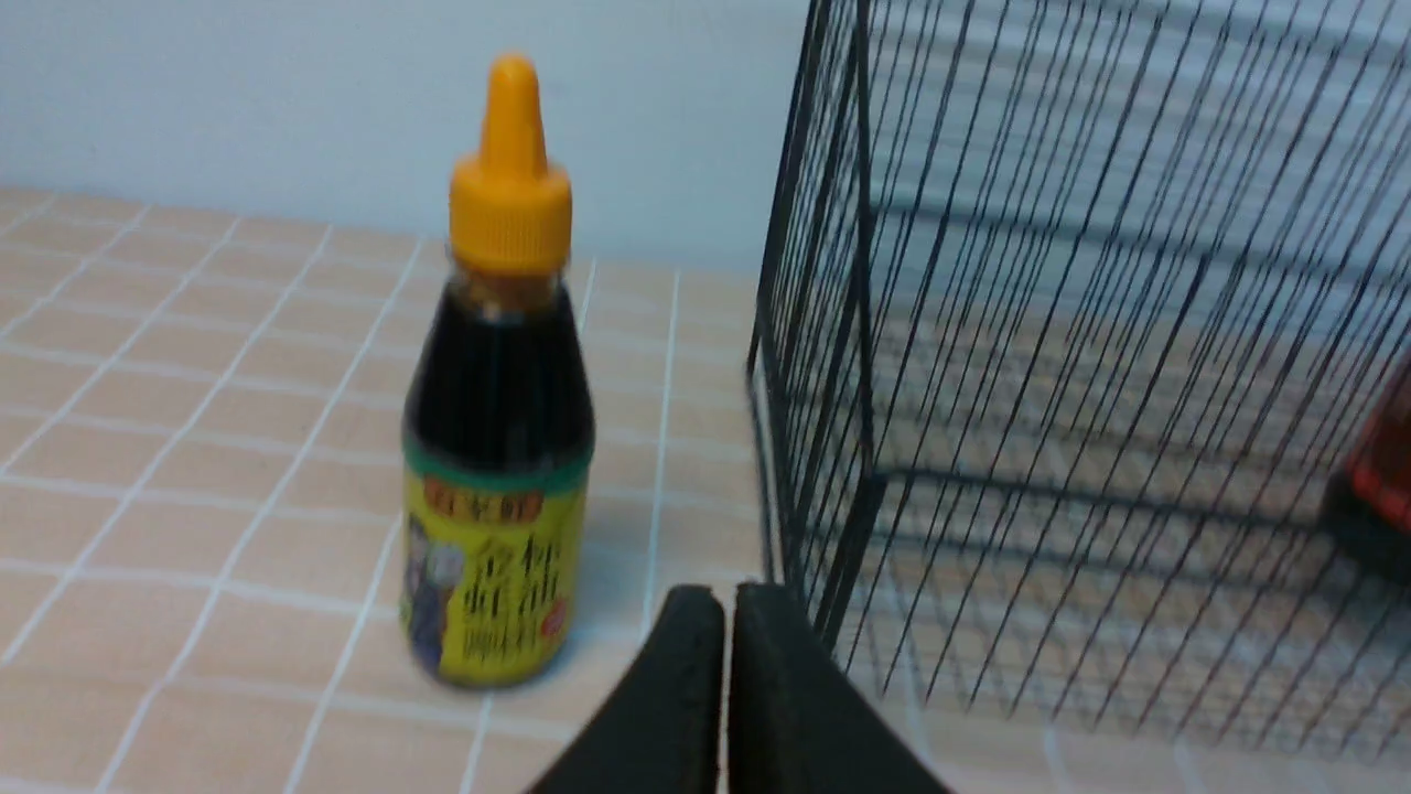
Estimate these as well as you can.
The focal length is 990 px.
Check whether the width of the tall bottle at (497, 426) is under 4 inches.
yes
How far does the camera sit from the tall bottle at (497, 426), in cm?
27.0 centimetres
